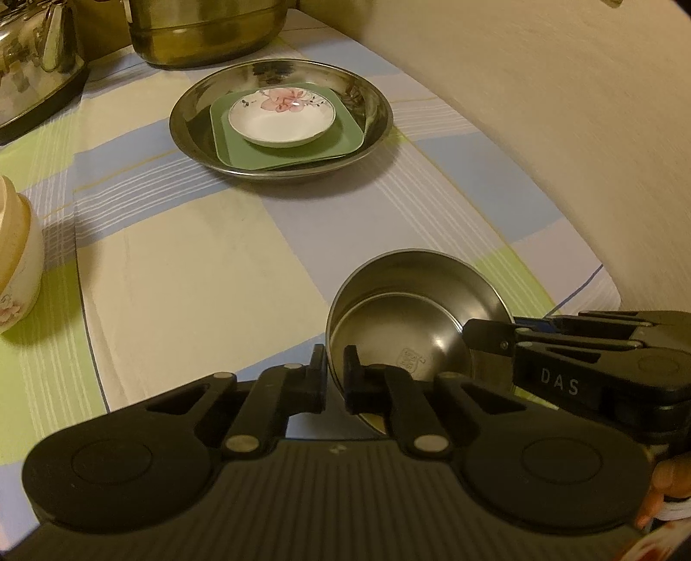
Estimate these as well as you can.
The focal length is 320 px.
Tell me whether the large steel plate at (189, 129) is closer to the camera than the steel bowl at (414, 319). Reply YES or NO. NO
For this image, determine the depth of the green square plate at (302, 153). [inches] 11.0
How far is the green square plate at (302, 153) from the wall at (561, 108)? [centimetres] 28.9
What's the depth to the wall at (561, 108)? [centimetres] 25.5
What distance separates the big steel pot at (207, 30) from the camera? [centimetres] 31.1
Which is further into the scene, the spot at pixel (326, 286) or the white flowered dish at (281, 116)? white flowered dish at (281, 116)
